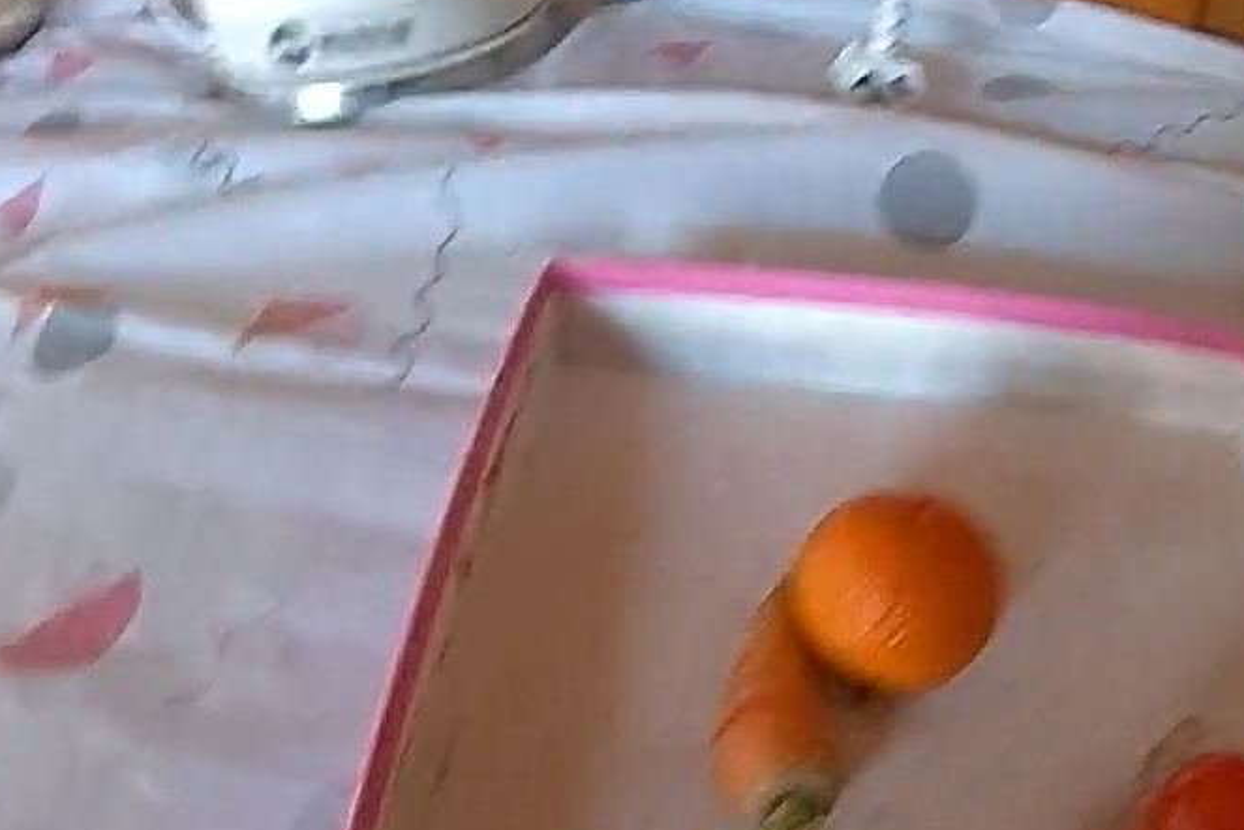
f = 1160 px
Q1. If the image is revealed gradually from the bottom up, which of the orange located at (892, 590) or the carrot located at (777, 768) appears last?
A1. the orange

Q2. From the camera's view, a person staring at the carrot located at (777, 768) hears 'look at the red tomato located at (1214, 827)'. Which way do they turn, right or left?
A2. right

Q3. Putting the carrot located at (777, 768) and the red tomato located at (1214, 827) in a lunchbox without changing their sideways order in the image, on which side does the carrot located at (777, 768) end up: left or right?
A3. left

Q4. Pushing the orange located at (892, 590) leftward: does that bring it nearer the image centre?
A4. yes

Q5. In standard image coordinates, where y grows downward, which of the orange located at (892, 590) or the carrot located at (777, 768) has the larger y value?
A5. the carrot

